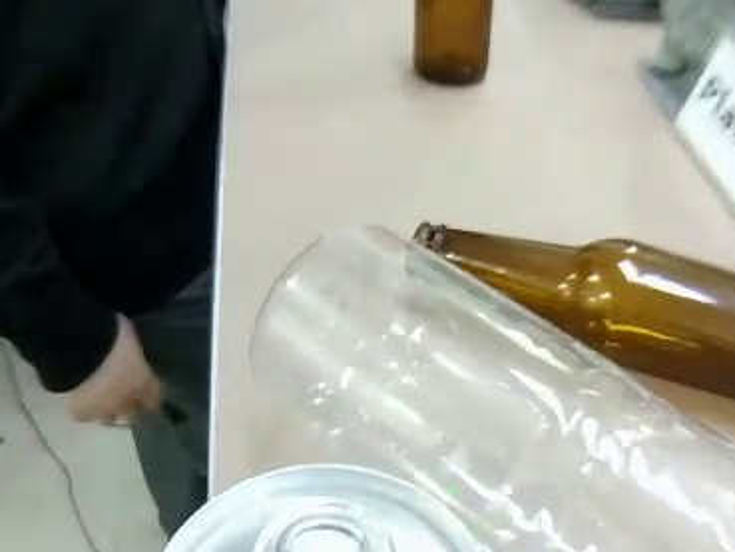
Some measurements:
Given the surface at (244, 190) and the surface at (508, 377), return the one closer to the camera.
Comparing the surface at (244, 190) and the surface at (508, 377), the smaller distance from the camera belongs to the surface at (508, 377).

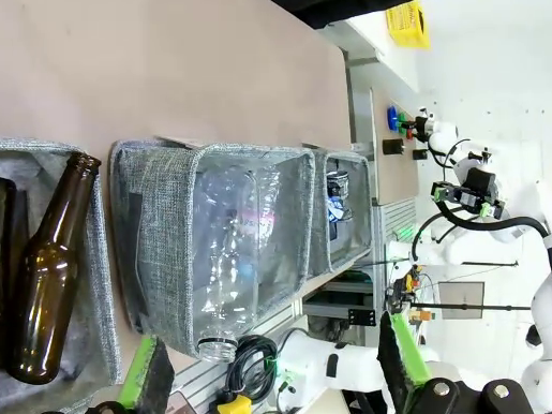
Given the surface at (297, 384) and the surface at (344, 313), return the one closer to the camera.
Comparing the surface at (297, 384) and the surface at (344, 313), the smaller distance from the camera belongs to the surface at (297, 384).

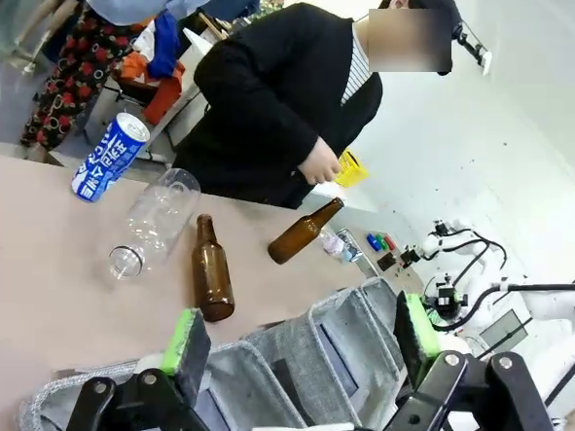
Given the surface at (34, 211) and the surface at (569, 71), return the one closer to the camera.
Comparing the surface at (34, 211) and the surface at (569, 71), the smaller distance from the camera belongs to the surface at (34, 211).

